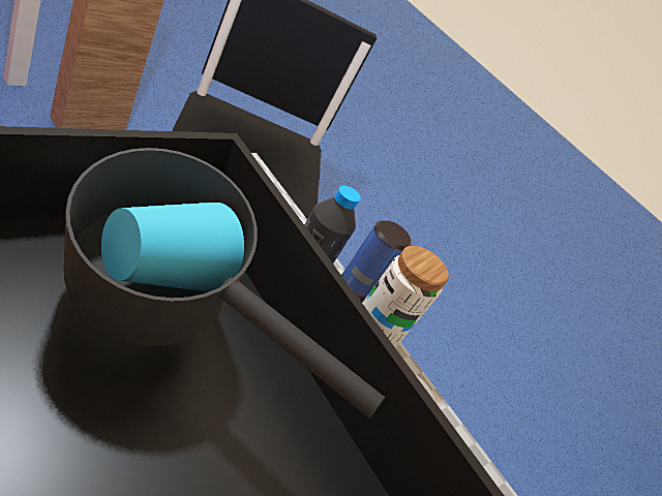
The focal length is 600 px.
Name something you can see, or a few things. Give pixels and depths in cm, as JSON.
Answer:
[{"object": "cup", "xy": [174, 245], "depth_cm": 53.0}, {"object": "jar", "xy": [405, 291], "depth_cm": 69.3}, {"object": "can", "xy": [375, 256], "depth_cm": 74.0}, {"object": "pot", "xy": [176, 315], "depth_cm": 53.2}]

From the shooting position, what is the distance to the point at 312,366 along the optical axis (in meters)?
0.509

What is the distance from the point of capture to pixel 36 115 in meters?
2.146

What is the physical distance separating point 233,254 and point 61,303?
0.632ft

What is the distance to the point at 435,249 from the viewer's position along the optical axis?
2.723 meters

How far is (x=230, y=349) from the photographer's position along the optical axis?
66.8cm

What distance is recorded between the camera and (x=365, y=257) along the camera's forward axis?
0.749m

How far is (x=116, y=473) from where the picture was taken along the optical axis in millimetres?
515

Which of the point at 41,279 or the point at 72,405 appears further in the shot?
the point at 41,279

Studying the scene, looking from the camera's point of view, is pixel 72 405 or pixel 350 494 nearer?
pixel 72 405

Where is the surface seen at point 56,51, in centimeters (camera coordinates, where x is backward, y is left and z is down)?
(-249.5, 113.9, -81.8)

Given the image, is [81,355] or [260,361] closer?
[81,355]

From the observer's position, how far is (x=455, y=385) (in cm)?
211.3

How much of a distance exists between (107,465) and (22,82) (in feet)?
6.875

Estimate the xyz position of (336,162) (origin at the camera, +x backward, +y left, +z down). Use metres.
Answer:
(-2.888, -0.027, -0.410)

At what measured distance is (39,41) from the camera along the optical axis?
2489 mm

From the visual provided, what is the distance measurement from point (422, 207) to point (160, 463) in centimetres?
252.2

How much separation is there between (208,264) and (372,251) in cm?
24.6
